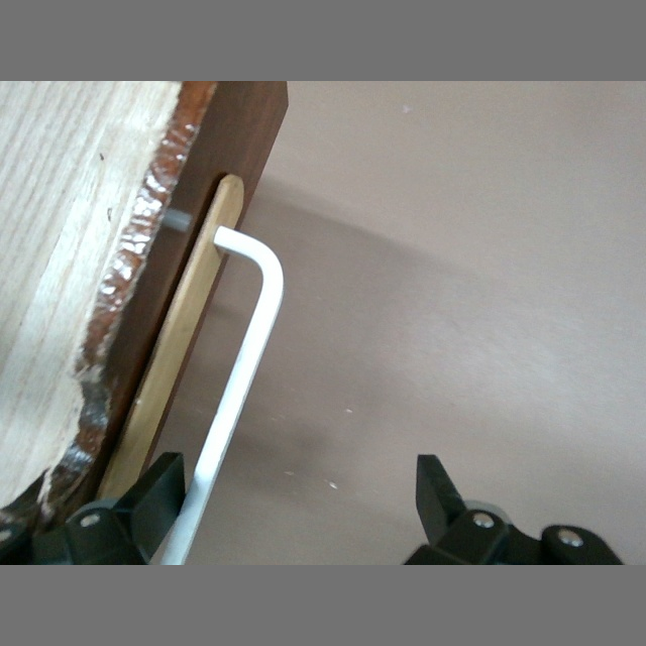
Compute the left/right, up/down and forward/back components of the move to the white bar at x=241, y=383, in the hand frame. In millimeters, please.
left: 20 mm, up: 44 mm, back: 18 mm

